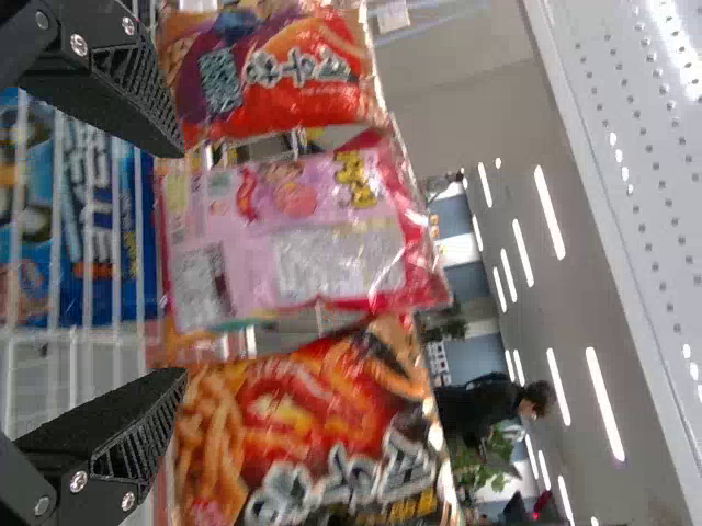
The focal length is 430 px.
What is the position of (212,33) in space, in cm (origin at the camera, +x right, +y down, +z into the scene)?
(-12.8, -20.3, 38.1)

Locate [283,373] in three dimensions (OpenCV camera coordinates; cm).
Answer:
(-5.1, 8.0, 30.4)

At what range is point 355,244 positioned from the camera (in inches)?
12.97

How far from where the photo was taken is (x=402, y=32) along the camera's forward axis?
151.0cm

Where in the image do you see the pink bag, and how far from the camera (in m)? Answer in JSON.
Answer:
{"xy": [291, 235], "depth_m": 0.322}

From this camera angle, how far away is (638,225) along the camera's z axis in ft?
1.10

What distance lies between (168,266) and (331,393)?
0.15 meters

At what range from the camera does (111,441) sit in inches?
4.22

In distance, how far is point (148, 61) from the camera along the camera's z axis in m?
0.13

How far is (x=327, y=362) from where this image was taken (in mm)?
310

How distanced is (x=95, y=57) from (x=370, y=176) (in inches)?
10.00

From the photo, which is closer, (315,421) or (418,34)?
(315,421)

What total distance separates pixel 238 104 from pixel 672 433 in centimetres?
41.6

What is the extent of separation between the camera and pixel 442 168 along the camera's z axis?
2.08m

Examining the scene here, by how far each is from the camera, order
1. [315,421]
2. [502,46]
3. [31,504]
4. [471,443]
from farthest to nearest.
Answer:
[471,443], [502,46], [315,421], [31,504]

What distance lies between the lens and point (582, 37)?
378 mm

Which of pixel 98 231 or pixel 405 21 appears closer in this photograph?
pixel 98 231

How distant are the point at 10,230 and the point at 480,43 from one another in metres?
1.53
